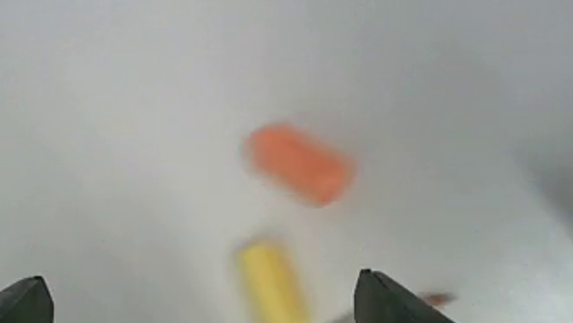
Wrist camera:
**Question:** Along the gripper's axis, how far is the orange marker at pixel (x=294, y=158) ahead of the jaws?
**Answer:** 13.4 cm

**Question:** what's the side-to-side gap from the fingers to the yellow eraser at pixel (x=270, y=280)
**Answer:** right by 2.5 cm

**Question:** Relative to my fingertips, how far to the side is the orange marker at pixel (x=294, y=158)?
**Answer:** right by 3.7 cm

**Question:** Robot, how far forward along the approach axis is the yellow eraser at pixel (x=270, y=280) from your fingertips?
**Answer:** 8.7 cm

